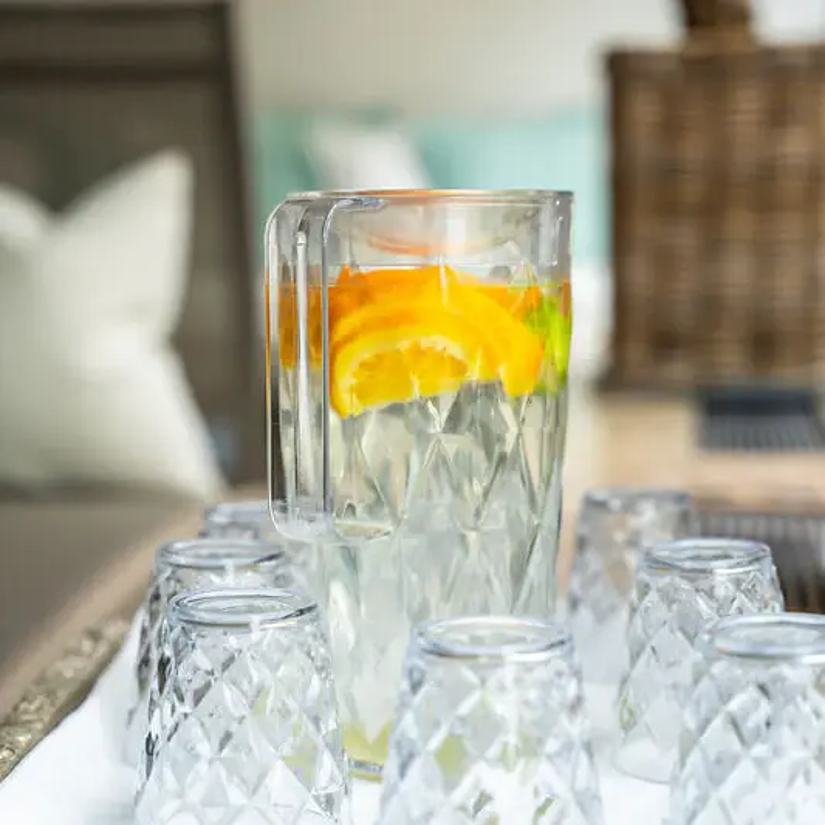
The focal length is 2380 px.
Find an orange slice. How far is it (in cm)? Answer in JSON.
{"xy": [403, 364], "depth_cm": 95.2}
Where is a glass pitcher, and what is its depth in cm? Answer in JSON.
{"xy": [415, 414], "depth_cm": 96.0}
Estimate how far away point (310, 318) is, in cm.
96.0
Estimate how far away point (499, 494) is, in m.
0.960
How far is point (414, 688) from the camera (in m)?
0.828
